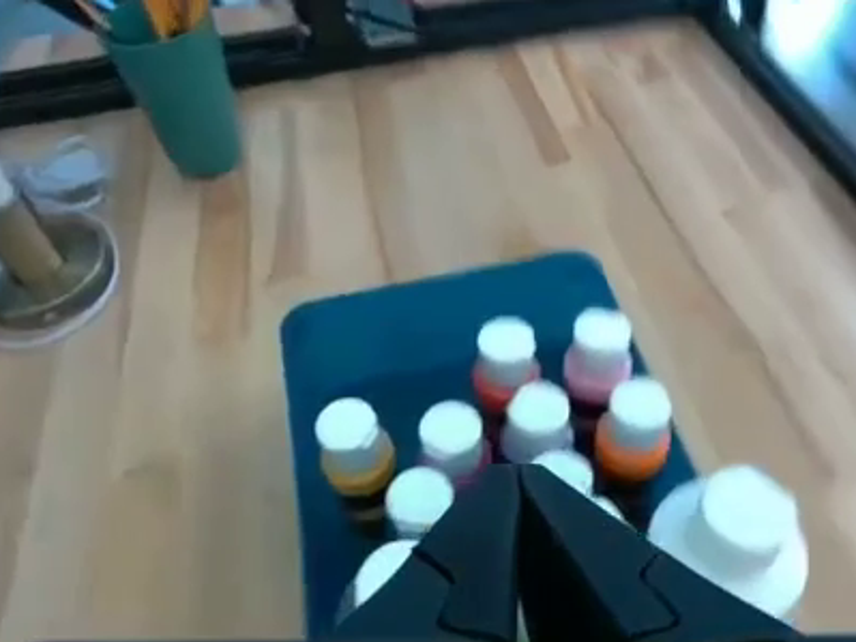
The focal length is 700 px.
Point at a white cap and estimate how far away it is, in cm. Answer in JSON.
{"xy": [419, 494], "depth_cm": 23.8}
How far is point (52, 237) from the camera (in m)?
0.534
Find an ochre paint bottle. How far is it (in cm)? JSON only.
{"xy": [352, 441], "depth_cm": 30.0}
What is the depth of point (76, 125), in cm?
65.9
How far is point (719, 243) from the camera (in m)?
0.502
